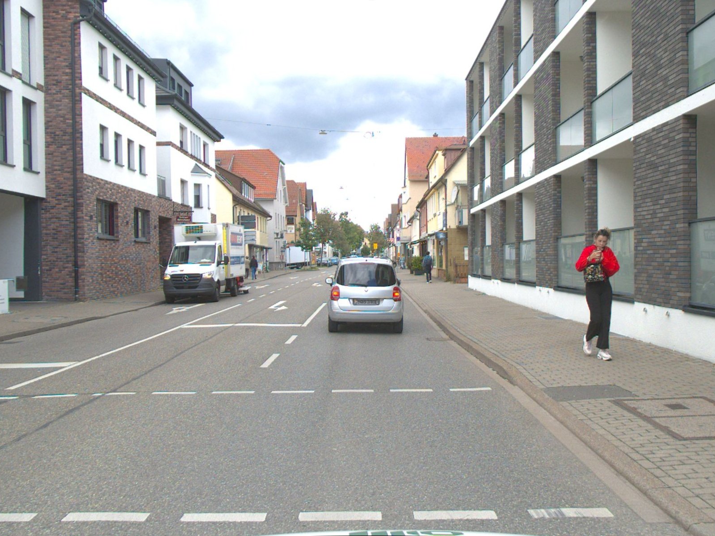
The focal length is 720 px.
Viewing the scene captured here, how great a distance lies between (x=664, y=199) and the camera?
11083 mm

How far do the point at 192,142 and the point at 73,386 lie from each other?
115 ft

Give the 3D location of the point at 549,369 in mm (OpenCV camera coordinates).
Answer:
(2449, 1230, 9158)

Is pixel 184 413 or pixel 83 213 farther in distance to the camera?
pixel 83 213

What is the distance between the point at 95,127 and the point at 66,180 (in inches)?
96.9

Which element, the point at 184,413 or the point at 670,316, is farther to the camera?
the point at 670,316

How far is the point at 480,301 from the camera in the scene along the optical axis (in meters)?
23.6

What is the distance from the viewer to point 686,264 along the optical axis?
407 inches

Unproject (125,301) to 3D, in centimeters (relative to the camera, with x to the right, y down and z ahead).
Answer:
(-858, 117, 2687)

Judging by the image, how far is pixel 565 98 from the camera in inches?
734

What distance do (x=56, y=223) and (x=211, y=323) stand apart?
10962 millimetres

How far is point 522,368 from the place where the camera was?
9307 millimetres

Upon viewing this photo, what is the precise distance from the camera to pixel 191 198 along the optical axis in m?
42.2

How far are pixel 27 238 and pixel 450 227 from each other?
77.9ft

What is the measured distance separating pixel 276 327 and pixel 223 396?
332 inches

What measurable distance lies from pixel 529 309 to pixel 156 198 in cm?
2119

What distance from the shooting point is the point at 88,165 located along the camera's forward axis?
26080 millimetres

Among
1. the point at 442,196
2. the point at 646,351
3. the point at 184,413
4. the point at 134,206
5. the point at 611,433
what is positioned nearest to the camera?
the point at 611,433

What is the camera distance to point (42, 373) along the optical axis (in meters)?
10.3

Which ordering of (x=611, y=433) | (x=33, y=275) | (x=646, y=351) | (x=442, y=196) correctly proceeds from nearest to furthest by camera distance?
(x=611, y=433) → (x=646, y=351) → (x=33, y=275) → (x=442, y=196)

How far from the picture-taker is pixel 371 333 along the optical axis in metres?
15.4

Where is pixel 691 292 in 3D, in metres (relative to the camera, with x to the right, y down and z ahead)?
(4.82, 0.34, 10.31)

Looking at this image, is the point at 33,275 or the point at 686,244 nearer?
the point at 686,244
